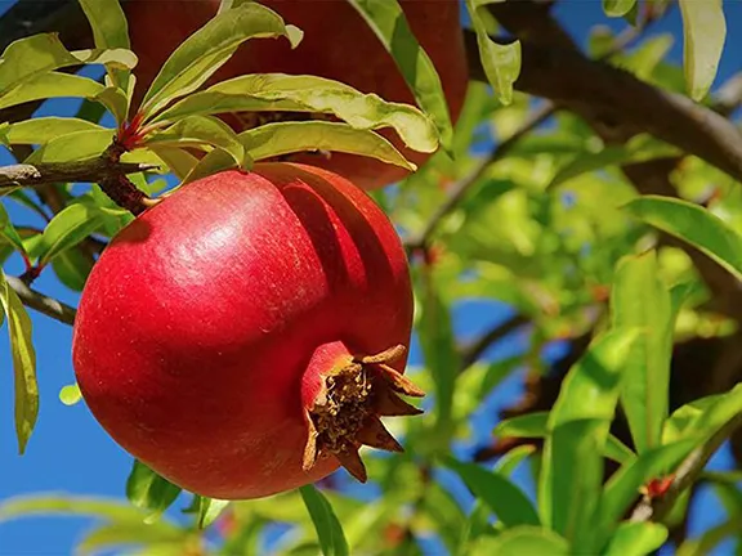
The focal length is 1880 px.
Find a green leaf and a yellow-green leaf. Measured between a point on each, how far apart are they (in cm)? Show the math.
Green leaf: pixel (311, 102), depth ≈ 46.9 cm
Yellow-green leaf: pixel (318, 140), depth ≈ 48.4 cm
Offset across the image ≈ 0.9 cm
Depth offset = 48.4 - 46.9 = 1.5 cm
Distance = √(offset across the image² + depth offset²) = √(0.9² + 1.5²) = 1.7 cm
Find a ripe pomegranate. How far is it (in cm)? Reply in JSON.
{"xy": [250, 332], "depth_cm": 45.2}
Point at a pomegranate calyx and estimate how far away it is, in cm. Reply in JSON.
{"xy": [358, 411], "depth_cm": 49.0}
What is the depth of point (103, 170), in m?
0.47
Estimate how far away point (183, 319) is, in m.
0.45
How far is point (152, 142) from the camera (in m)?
0.48
